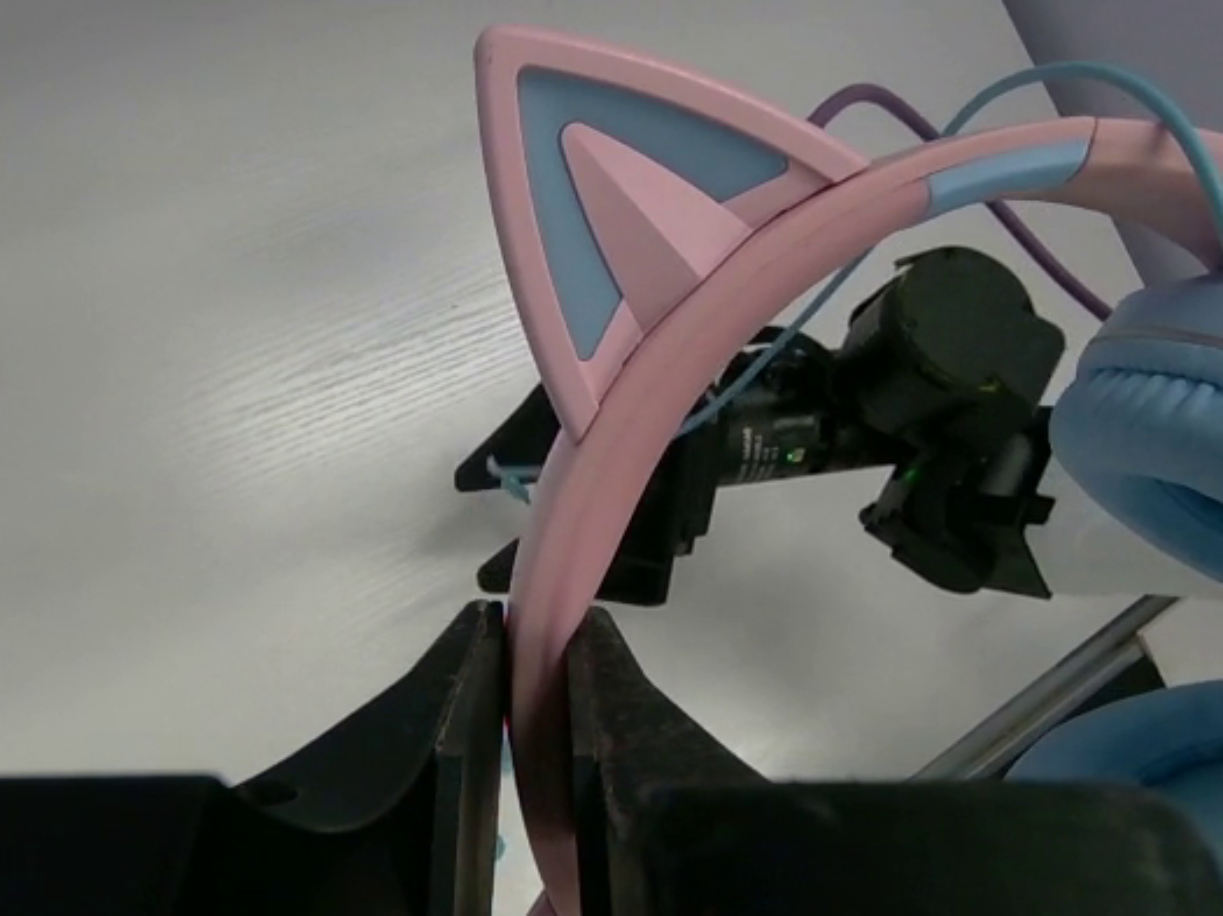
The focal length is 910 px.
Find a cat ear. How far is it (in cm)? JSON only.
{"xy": [630, 168], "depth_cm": 12.0}
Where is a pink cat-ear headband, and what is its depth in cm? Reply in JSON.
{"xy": [667, 206], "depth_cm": 12.1}
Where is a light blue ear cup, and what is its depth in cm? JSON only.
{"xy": [1154, 413], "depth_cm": 14.1}
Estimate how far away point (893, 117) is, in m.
0.666
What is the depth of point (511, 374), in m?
0.535
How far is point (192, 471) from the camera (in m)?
0.468
